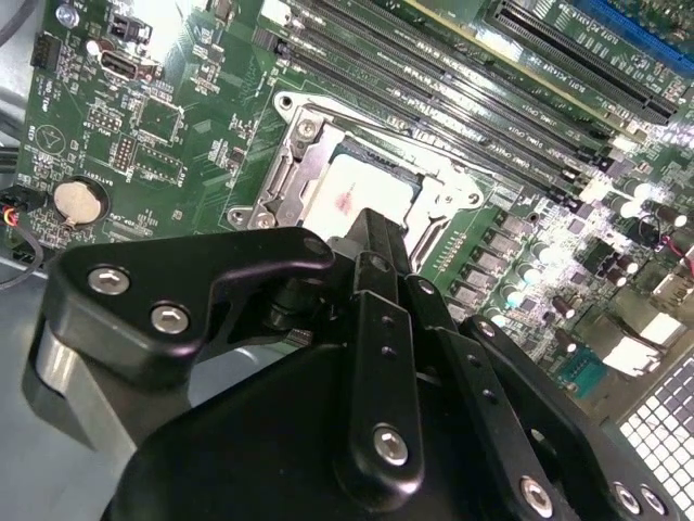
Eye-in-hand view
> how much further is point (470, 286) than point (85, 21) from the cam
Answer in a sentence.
The distance from the camera to point (470, 286) minus the distance to point (85, 21) comes out to 0.051 meters.
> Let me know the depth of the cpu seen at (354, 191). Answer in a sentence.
The photo places the cpu seen at (354, 191) at a depth of 0.190 meters.
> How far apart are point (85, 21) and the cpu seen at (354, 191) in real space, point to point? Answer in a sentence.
The actual distance between point (85, 21) and the cpu seen at (354, 191) is close to 0.126 meters.
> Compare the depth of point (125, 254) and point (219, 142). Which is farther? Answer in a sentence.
Of point (125, 254) and point (219, 142), the one farther from the camera is point (219, 142).
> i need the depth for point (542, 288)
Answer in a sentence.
From the look of it, point (542, 288) is 0.223 meters from the camera.
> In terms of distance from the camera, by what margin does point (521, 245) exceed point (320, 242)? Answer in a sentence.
The extra depth of point (521, 245) over point (320, 242) is 0.094 meters.
